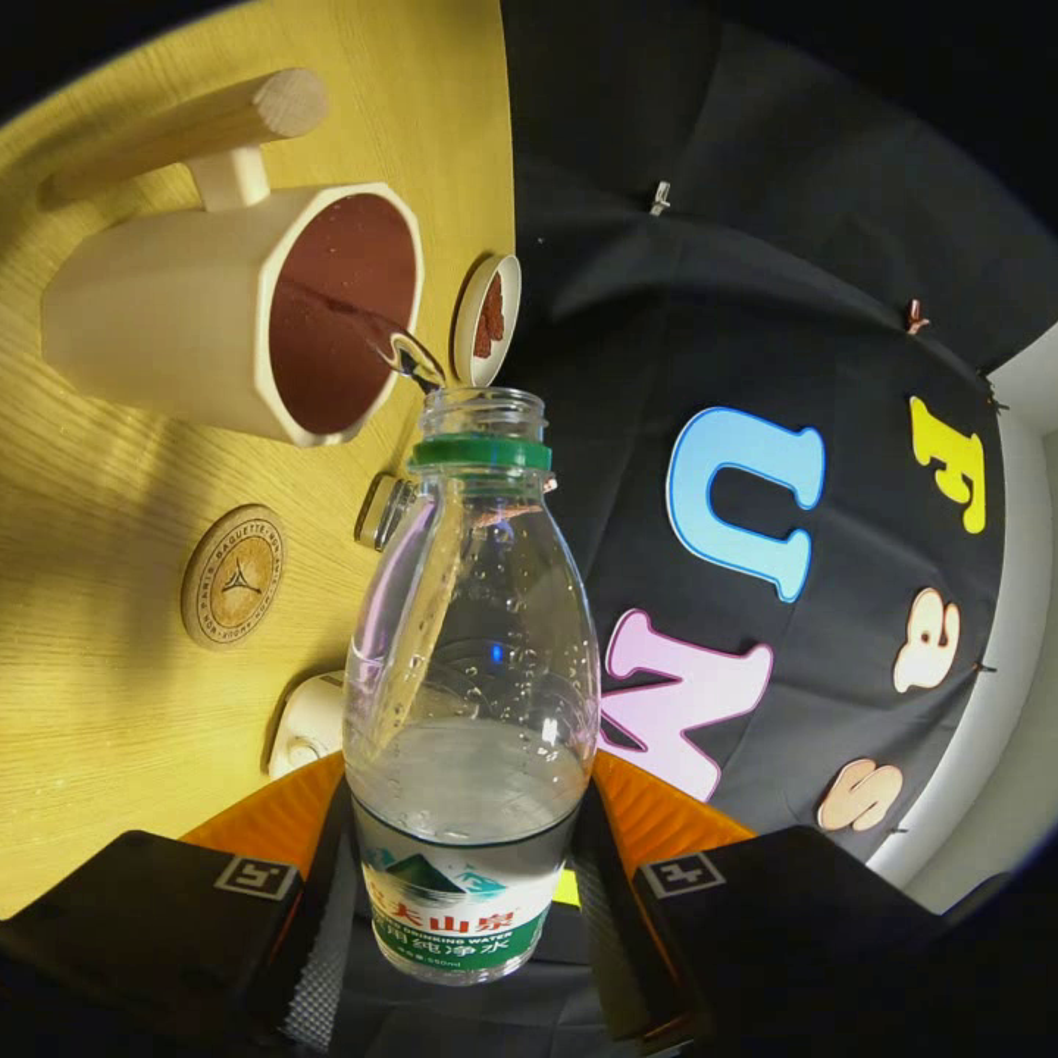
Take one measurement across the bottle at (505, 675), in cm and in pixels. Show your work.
Real size ≈ 5.6 cm
Endpoints: (349, 649), (599, 691)
Apparent size = √((599 - 349)² + (691 - 649)²) = 254 px
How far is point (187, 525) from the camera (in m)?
0.220
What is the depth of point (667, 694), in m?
0.649
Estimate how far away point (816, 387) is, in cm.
69.6
